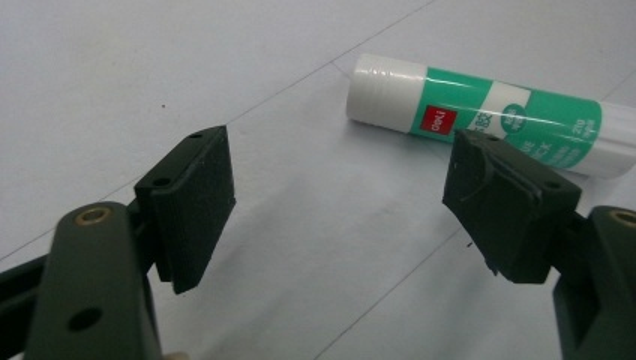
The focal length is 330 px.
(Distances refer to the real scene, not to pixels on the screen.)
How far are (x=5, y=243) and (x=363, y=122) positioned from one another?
14.4cm

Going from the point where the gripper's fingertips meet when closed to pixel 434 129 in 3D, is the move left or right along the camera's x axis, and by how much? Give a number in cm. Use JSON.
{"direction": "right", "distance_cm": 3.8}

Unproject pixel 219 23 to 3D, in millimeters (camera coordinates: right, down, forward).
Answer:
(-52, -83, 170)

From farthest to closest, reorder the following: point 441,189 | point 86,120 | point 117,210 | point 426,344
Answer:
point 86,120
point 441,189
point 426,344
point 117,210

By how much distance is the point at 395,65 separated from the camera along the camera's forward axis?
4.77 inches

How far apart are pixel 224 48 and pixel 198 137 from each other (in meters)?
0.088

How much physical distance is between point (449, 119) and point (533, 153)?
0.031 m

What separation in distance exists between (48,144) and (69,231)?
0.348 ft

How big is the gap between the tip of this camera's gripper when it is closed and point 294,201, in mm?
25

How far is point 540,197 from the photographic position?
66 mm

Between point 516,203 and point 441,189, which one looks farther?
point 441,189

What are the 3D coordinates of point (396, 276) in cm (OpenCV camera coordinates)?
(2.7, 3.3, 11.0)

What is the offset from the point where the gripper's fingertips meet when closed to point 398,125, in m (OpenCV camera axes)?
(0.026, -0.016, 0.016)

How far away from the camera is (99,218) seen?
0.067 metres

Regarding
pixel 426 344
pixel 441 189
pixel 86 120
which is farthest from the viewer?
pixel 86 120

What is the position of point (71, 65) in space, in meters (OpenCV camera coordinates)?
(-0.123, -0.057, 0.160)

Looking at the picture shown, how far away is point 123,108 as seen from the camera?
5.79 inches

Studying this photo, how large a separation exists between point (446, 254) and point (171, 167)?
0.092 meters

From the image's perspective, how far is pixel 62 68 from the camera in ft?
0.525

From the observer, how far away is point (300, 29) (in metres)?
0.166

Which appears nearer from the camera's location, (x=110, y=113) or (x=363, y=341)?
(x=363, y=341)

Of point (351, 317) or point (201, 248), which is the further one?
point (351, 317)

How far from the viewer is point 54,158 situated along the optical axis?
5.38 inches

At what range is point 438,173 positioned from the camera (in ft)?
0.416

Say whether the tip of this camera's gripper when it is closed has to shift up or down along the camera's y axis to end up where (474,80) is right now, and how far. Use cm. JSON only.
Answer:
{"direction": "up", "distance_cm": 3.1}

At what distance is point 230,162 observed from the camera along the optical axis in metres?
0.101

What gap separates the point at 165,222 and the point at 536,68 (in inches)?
6.46
